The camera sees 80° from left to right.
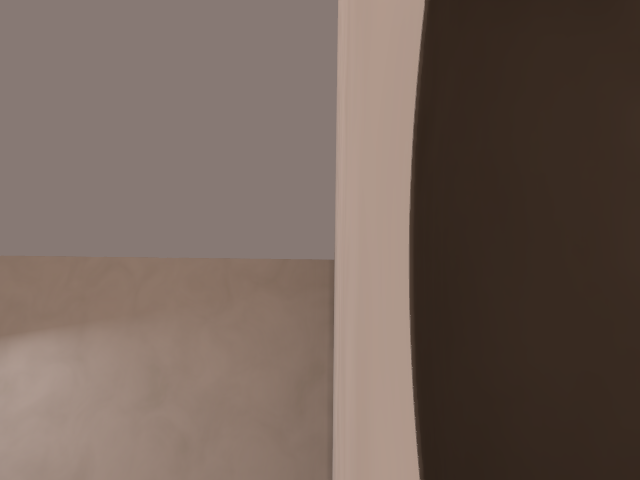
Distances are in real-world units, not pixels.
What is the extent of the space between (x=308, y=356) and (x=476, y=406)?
267.8 cm

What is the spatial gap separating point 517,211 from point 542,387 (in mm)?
138

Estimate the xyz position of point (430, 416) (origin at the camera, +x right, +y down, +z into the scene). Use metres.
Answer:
(0.173, 0.277, 0.603)

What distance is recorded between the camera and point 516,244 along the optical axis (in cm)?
32.5

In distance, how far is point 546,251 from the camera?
0.914ft

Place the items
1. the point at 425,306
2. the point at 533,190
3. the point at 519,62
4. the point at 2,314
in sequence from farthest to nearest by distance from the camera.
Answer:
the point at 2,314, the point at 425,306, the point at 519,62, the point at 533,190

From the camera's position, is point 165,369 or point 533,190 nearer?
point 533,190

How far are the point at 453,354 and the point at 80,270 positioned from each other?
353.9cm

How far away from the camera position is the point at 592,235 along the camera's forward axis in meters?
0.23

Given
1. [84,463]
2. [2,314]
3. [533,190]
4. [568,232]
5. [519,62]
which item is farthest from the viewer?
[2,314]

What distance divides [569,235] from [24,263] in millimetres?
4072

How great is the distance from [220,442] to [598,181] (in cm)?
311.6

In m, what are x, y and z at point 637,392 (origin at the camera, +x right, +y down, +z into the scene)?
(0.160, 0.077, 0.194)

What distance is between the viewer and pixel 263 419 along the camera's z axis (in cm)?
284.3

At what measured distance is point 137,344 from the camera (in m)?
3.05

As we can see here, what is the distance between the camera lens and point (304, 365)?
2957 mm

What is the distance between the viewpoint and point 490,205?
1.245ft

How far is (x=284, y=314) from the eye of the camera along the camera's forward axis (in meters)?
3.09

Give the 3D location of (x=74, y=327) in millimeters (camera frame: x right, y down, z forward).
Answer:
(-1982, 706, 3107)

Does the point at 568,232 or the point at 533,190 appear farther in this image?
the point at 533,190

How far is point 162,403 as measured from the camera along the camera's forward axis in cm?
290.0

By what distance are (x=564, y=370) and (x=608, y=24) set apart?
21.2 cm

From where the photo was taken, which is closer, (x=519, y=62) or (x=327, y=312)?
(x=519, y=62)
